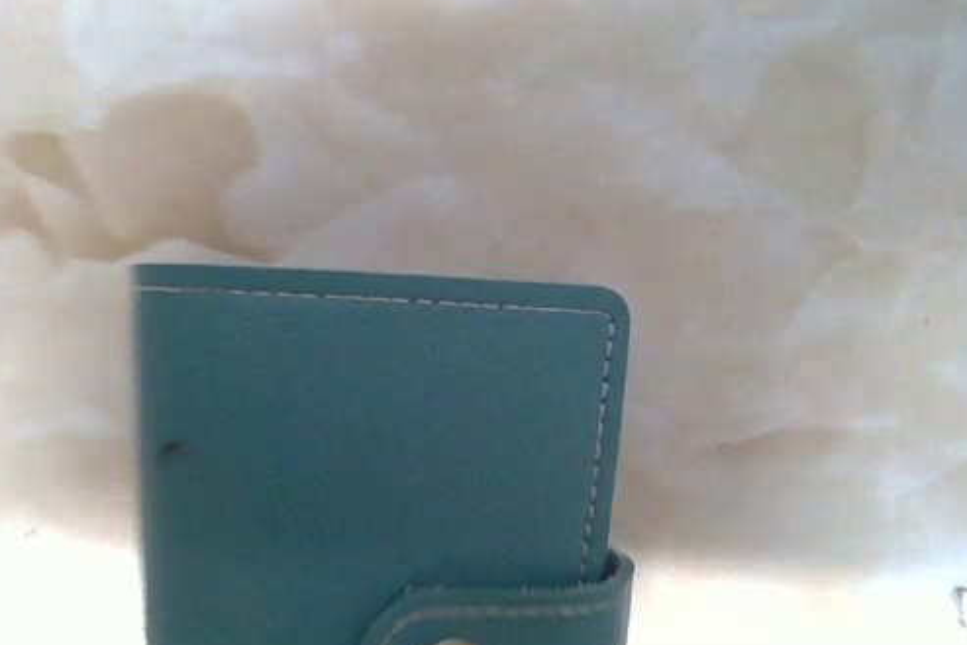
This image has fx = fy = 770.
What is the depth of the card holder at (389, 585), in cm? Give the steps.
Actual size ≈ 6.9 cm
Opposite edges: (146, 571), (632, 571)
Size in pixels = 632 - 146 = 486 px
Distance = focal length × actual size / size in pixels = 770 × 6.9 / 486 = 10.9 cm
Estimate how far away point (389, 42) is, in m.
0.120
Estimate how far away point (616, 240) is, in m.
0.124
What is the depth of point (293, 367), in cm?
10.2
